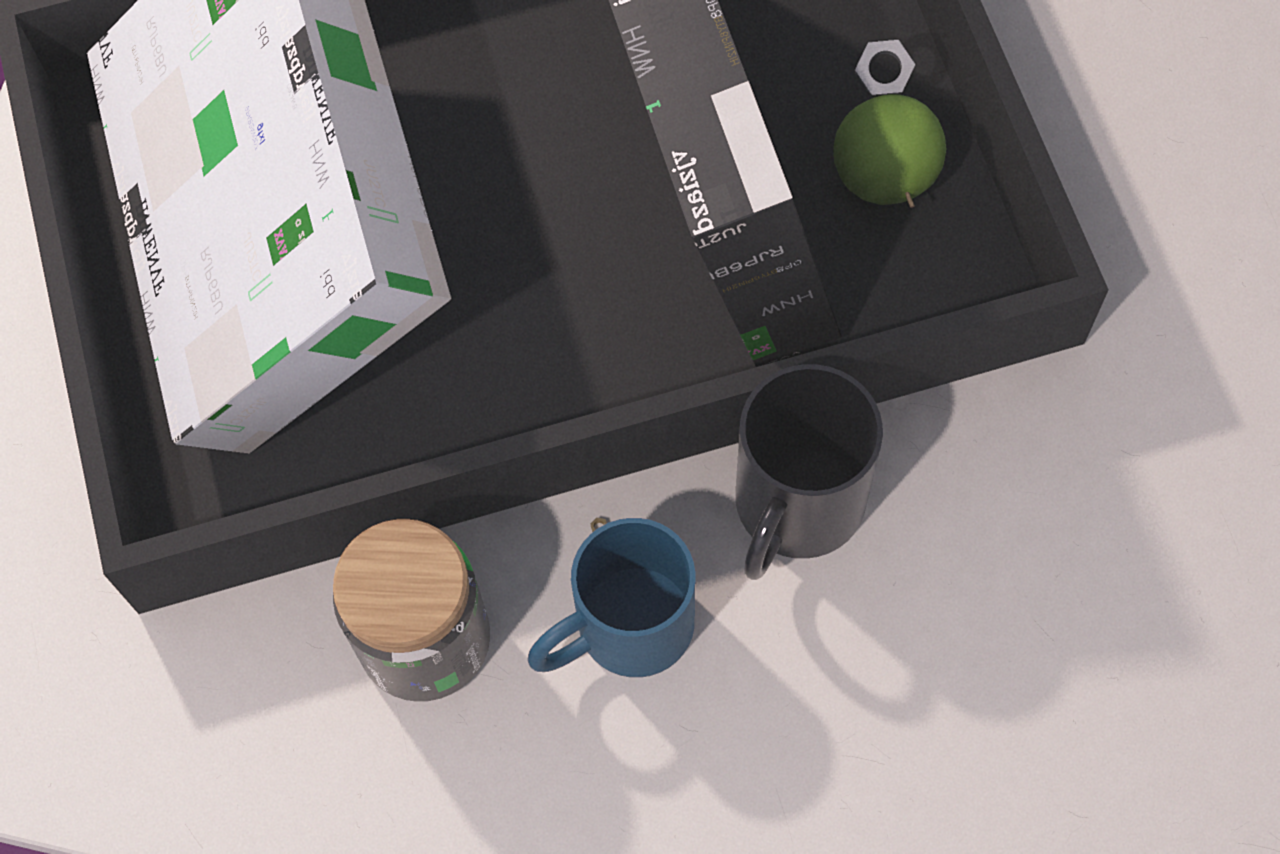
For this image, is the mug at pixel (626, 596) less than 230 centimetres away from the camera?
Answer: Yes.
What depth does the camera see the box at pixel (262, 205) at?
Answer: Around 110.6 centimetres.
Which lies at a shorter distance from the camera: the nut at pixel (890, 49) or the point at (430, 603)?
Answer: The point at (430, 603).
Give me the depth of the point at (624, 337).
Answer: Around 120.3 centimetres.
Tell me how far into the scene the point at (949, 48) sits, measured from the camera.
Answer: Around 125.5 centimetres.
